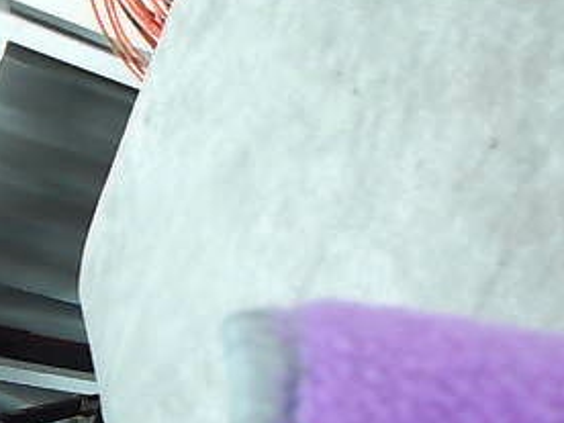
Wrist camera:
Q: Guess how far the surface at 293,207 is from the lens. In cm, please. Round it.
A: 39 cm
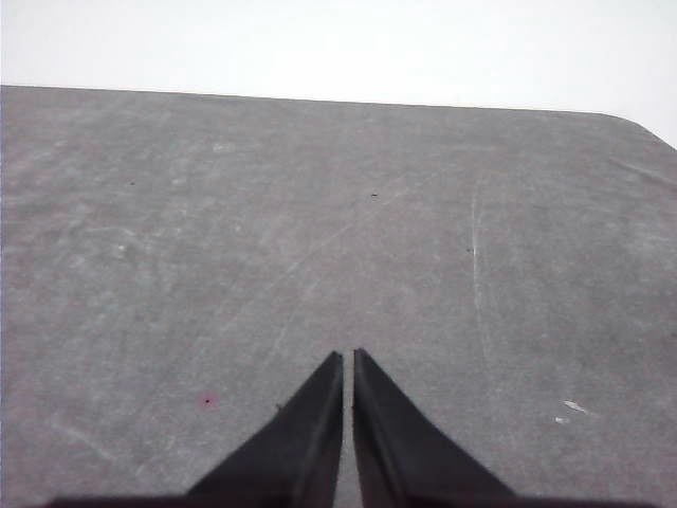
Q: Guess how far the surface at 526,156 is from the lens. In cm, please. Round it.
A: 54 cm
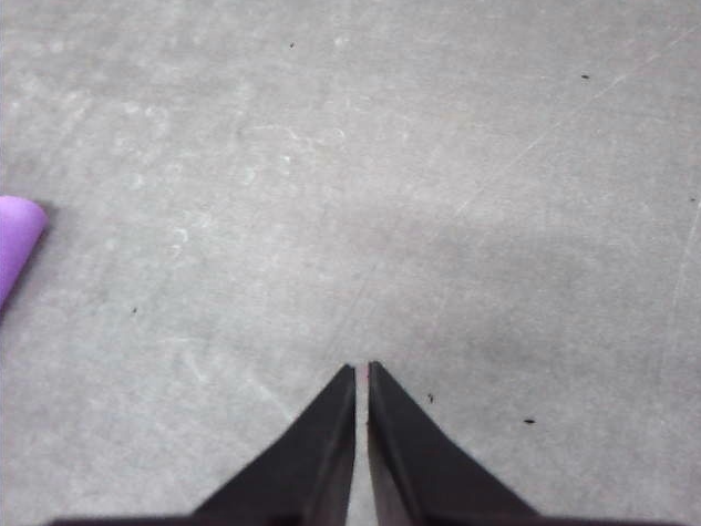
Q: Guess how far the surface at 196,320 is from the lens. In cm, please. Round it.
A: 32 cm
